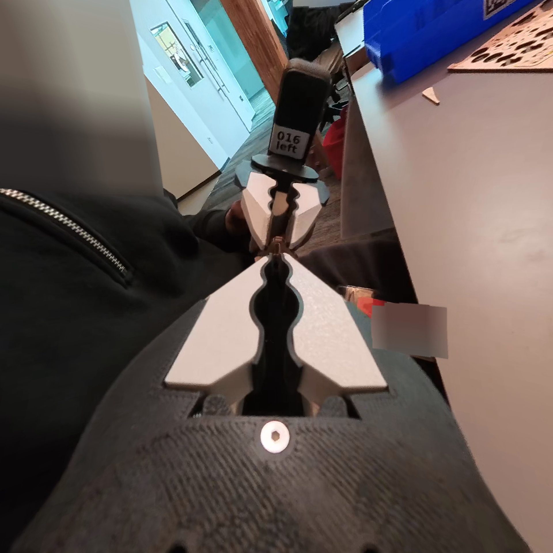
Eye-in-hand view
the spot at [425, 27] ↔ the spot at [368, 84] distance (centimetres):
15
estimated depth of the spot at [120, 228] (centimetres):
20
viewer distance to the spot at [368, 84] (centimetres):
47
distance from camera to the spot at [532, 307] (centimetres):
12
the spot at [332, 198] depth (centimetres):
162
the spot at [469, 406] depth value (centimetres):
11
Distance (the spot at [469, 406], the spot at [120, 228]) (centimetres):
27
